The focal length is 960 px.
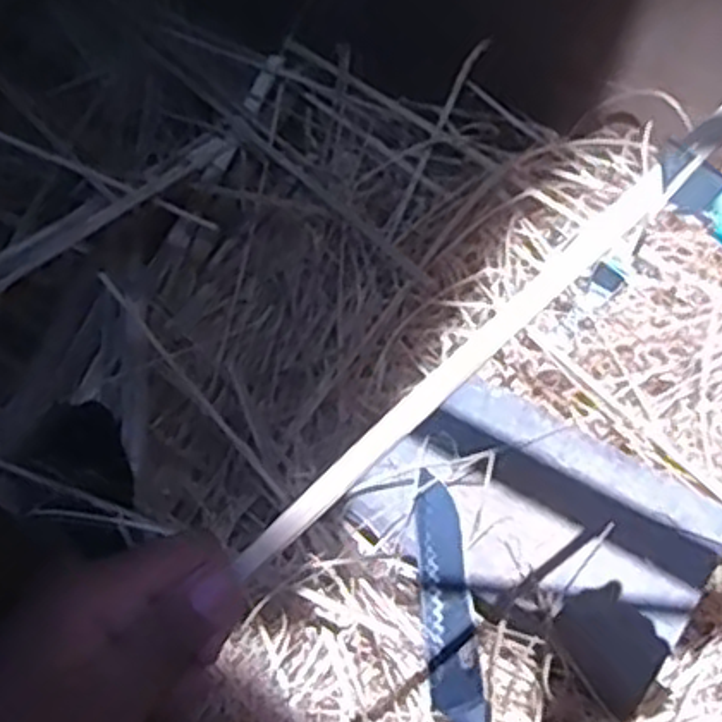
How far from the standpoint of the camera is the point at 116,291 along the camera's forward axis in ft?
3.186

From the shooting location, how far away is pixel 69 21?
3.849 ft

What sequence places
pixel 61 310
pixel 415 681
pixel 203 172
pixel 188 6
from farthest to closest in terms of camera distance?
pixel 188 6 → pixel 203 172 → pixel 61 310 → pixel 415 681

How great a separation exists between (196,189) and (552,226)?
0.379 meters

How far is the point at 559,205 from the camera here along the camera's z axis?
100.8 cm

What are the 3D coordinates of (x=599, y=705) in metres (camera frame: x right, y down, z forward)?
(0.189, 0.275, 0.764)

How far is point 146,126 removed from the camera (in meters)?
1.148

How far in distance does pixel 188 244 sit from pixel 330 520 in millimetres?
367

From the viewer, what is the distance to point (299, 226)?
1.051 meters

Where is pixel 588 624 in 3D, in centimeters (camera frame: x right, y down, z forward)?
(18.0, 21.0, 76.4)

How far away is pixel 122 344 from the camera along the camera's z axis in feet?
3.107

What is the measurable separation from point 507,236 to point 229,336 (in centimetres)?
29.7

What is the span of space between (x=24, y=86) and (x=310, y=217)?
16.17 inches

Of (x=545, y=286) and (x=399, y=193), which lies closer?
(x=545, y=286)

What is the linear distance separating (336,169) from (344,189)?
0.038 meters

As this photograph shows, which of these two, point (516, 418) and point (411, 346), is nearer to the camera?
point (516, 418)

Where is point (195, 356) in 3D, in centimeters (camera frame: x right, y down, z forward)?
(-16.7, -0.4, 95.4)

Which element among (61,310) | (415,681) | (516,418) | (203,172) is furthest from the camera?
(203,172)

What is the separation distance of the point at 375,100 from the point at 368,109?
0.82 inches

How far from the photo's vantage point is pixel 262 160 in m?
1.092

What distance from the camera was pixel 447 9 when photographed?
1087mm

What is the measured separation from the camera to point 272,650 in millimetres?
747

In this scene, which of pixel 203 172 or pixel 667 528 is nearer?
pixel 667 528
